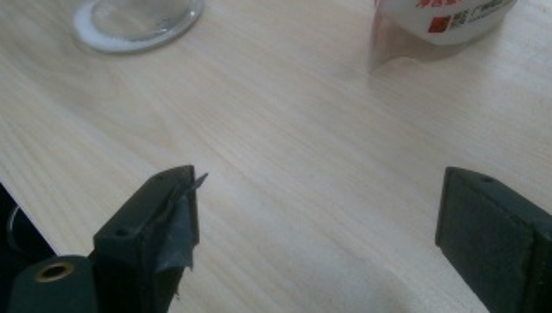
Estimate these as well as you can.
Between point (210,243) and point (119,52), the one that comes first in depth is point (210,243).
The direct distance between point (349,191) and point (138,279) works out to 10.0 centimeters.
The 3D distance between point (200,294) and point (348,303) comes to 5.1 centimeters.
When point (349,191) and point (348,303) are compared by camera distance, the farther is point (349,191).
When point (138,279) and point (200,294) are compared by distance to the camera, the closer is point (138,279).
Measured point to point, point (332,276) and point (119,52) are 16.6 centimeters apart.
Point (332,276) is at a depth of 13.0 centimeters.
